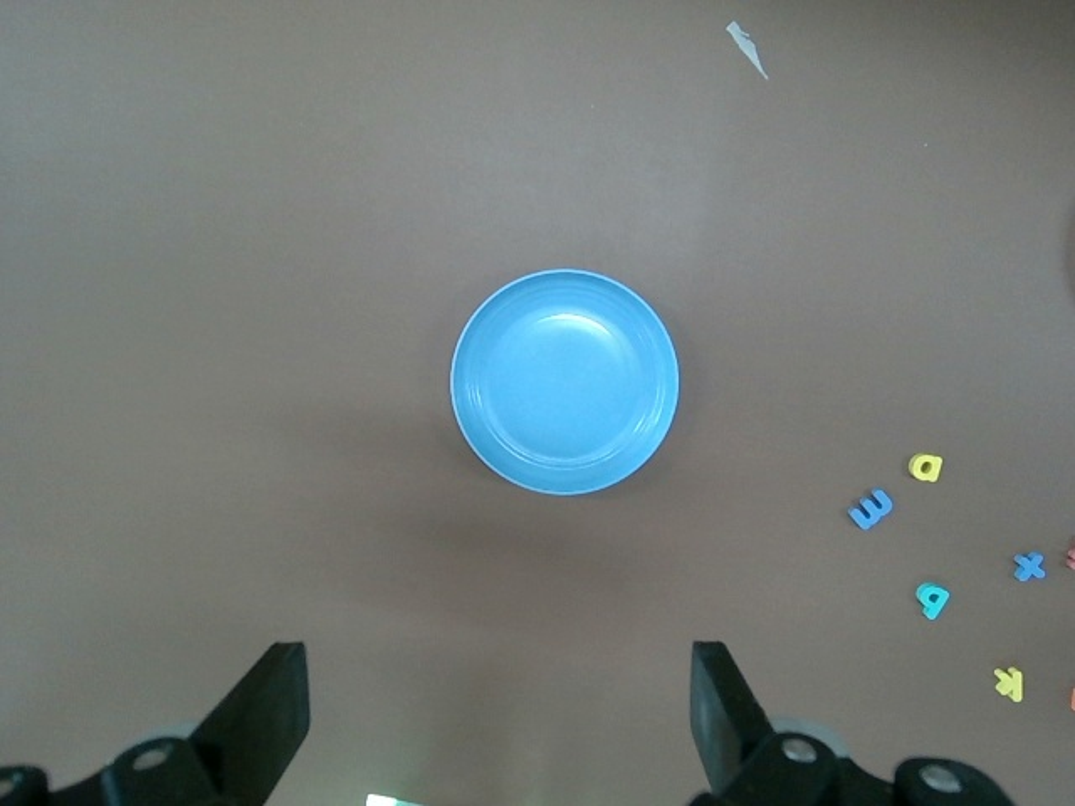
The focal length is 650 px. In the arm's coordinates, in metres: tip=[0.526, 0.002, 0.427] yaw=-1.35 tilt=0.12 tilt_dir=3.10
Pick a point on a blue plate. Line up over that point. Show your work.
Blue plate: at (565, 370)
Spot straight below the gripper: (545, 383)
Offset right in the image ~ 0.018 m
Offset up in the image ~ 0.011 m
Image right, in the arm's axes = (cos(yaw), sin(yaw)) = (cos(-1.35), sin(-1.35)) = (0.219, -0.976)
Image up, in the arm's axes = (-sin(yaw), cos(yaw)) = (0.976, 0.219)
Move = offset right * image right + offset up * image up = 0.018 * (0.219, -0.976) + 0.011 * (0.976, 0.219) = (0.015, -0.015) m
New position = tip + move = (0.526, 0.002) + (0.015, -0.015) = (0.541, -0.013) m
Distance to move = sqrt(0.015**2 + (-0.015)**2) = 0.021 m
Lined up to begin with (within 0.02 m)? 0.021 >= 0.02, so no
